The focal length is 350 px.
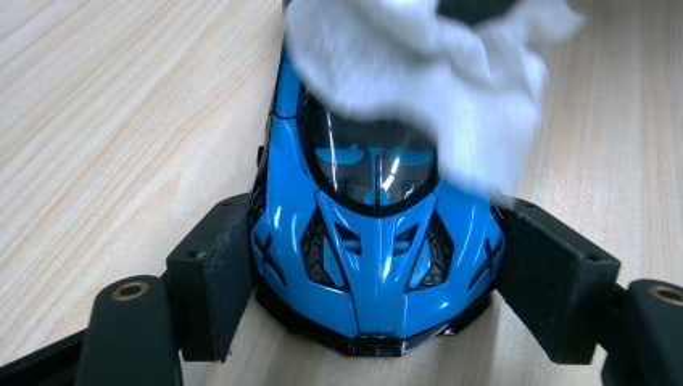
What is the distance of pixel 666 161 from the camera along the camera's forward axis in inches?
4.97

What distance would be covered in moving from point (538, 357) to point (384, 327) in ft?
0.168

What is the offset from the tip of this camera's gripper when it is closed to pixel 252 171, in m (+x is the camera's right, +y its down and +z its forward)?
(-0.041, -0.015, 0.010)

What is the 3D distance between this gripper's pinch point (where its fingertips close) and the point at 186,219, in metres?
0.061

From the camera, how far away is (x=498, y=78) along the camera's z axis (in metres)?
0.080

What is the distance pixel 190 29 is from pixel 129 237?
3.93 inches

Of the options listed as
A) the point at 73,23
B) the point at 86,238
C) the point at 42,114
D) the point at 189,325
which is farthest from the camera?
the point at 73,23

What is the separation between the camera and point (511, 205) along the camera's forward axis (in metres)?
0.083

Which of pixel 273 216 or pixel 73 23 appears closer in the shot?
pixel 273 216

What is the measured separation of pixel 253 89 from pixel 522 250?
0.114 metres

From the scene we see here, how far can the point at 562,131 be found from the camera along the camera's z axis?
132mm

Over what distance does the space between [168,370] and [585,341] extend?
0.073 metres

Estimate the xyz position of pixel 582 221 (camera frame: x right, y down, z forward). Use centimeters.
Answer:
(8.0, 0.9, 11.5)

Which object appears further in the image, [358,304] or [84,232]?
[84,232]

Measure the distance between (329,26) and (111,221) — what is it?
0.309ft

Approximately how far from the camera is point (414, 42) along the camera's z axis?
0.078 metres

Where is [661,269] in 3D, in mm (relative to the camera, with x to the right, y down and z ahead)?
(99, 24, 108)

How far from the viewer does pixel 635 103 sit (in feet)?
0.455

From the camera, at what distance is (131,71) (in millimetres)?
146

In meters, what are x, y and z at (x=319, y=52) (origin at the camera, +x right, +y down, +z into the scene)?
(-0.005, -0.033, 0.081)

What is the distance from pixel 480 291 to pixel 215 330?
5.7 centimetres

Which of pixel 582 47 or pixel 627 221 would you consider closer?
pixel 627 221

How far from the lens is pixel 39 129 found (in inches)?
5.20

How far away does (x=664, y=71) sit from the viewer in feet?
0.482

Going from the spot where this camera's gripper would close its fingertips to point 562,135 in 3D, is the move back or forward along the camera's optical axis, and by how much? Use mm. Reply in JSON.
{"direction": "forward", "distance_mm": 18}

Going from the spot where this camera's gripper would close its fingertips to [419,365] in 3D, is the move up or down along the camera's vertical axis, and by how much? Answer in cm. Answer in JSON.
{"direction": "down", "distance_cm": 4.0}

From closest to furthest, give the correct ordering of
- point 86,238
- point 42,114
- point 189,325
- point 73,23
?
point 189,325 < point 86,238 < point 42,114 < point 73,23
